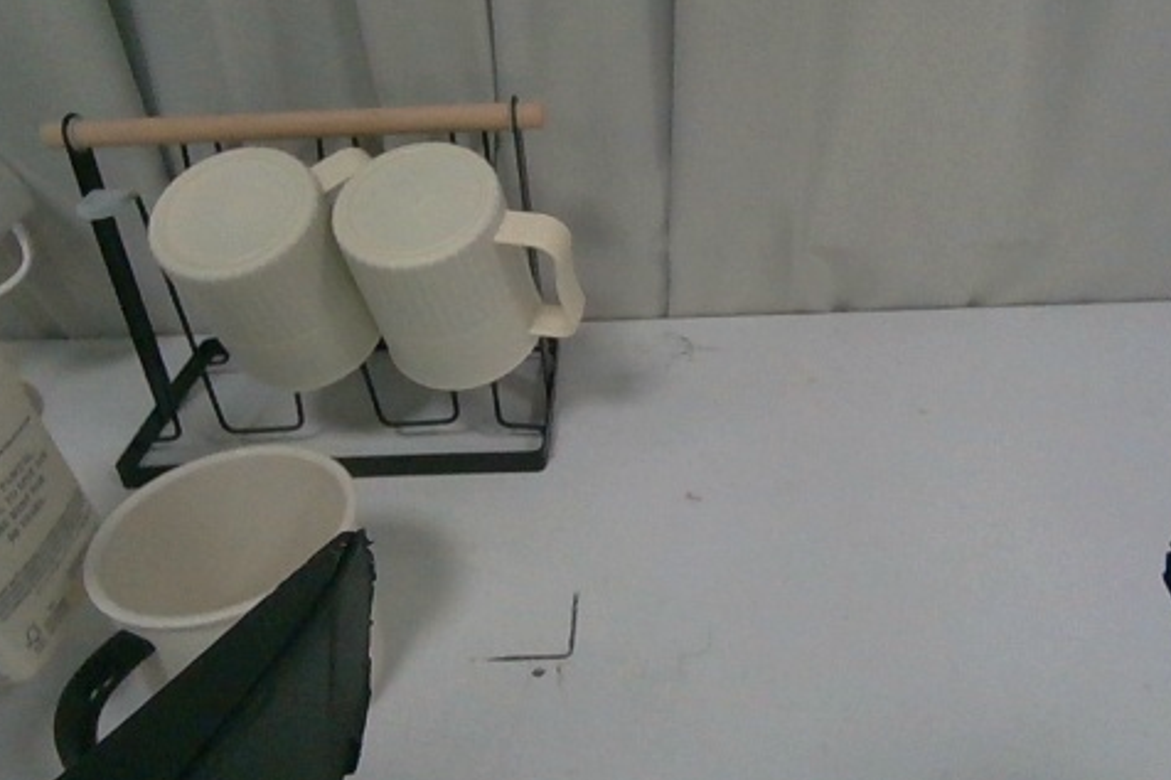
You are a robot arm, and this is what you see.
**Question:** Q: distance between the cup at (431,237) and the rack at (402,417)?
**Answer:** 162 mm.

**Question:** Can you estimate how wide the cup at (431,237) actually is?
**Answer:** 87 mm.

**Question:** Which one is more distant from the lens: the black C-shaped handle at (107,668) or the rack at (402,417)?
**Answer:** The rack.

